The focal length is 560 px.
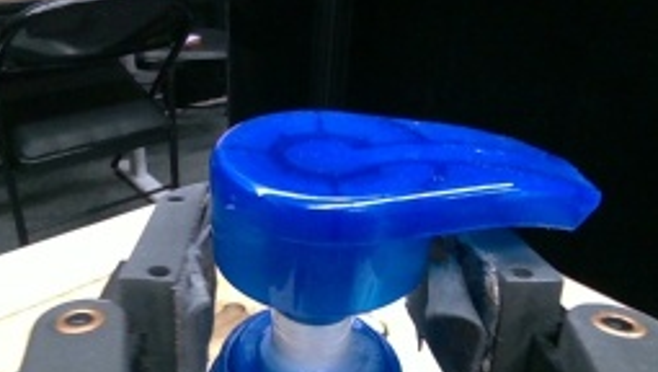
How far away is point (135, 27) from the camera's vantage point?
117.4 centimetres

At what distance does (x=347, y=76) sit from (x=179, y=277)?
4.922 feet

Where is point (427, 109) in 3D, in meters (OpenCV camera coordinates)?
(0.243, -0.192, 1.462)

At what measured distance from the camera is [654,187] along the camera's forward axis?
1120 millimetres

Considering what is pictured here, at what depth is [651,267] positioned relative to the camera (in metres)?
1.167

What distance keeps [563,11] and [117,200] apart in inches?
54.31

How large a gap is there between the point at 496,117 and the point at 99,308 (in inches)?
52.57

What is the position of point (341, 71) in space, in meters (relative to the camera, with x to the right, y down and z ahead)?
(0.030, -0.306, 1.522)

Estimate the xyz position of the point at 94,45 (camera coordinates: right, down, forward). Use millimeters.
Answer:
(-514, -308, 1181)

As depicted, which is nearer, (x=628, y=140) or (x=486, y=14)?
(x=628, y=140)

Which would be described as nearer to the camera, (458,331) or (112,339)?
(112,339)

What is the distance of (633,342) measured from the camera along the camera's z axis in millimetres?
71

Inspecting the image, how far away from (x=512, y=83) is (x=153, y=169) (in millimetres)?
1262

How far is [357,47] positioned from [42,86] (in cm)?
81.6

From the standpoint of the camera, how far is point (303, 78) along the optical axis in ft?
5.057

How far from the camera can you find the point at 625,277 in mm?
1213

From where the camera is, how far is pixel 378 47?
1.490 metres

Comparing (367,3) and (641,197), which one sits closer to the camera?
(641,197)

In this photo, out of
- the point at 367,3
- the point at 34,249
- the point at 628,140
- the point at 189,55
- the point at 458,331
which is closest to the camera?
the point at 458,331

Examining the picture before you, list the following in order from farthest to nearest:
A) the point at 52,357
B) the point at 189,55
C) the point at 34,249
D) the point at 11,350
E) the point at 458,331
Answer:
the point at 189,55
the point at 34,249
the point at 11,350
the point at 458,331
the point at 52,357

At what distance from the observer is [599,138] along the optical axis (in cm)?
116.9

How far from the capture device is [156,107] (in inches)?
53.65

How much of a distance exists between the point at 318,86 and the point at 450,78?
0.346 meters
